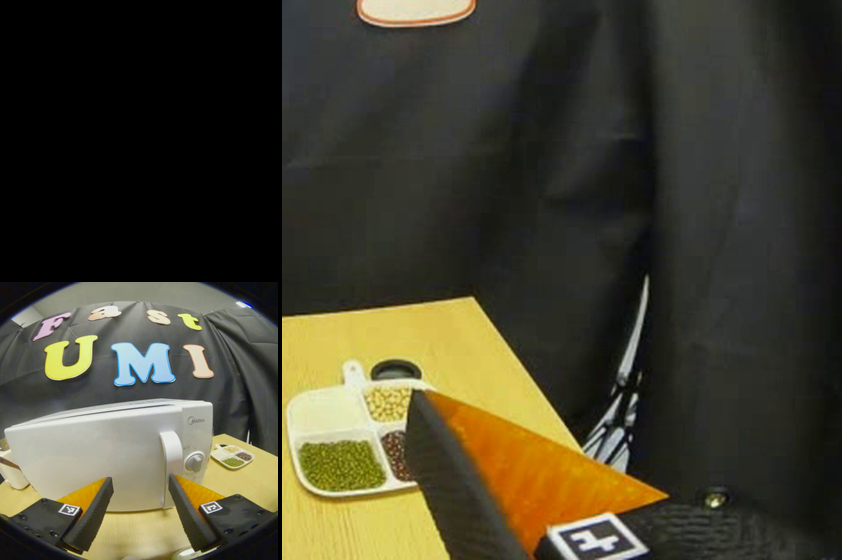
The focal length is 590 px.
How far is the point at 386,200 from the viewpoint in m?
0.74

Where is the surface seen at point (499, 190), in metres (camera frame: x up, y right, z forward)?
(0.145, -0.091, 0.823)

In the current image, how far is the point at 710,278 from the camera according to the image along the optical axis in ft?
2.67

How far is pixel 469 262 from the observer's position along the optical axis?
0.85 meters

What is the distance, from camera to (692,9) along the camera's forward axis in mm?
697

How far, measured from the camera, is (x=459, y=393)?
0.59 meters

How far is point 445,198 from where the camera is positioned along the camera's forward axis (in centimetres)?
78.6

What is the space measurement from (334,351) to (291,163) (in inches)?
11.02

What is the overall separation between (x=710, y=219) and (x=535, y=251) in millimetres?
275

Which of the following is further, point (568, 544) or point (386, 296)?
point (386, 296)

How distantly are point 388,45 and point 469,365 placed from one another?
18.10 inches

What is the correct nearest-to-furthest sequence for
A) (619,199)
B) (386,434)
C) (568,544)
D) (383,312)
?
(568,544) < (386,434) < (383,312) < (619,199)

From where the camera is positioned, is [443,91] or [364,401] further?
[443,91]

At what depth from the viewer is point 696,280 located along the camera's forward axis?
81.8 cm

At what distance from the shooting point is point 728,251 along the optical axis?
0.80 metres

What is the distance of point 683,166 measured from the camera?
2.537 ft

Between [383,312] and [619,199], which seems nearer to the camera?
[383,312]

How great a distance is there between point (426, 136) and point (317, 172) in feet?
0.52

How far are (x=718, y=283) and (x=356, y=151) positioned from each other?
21.66 inches

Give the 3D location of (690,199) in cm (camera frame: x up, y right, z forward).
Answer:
(11.1, 18.6, 78.5)

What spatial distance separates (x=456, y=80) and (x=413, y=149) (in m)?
0.12

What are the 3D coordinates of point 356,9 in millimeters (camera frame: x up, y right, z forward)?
(384, -234, 610)

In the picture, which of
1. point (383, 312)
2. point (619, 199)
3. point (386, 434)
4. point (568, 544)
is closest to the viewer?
point (568, 544)
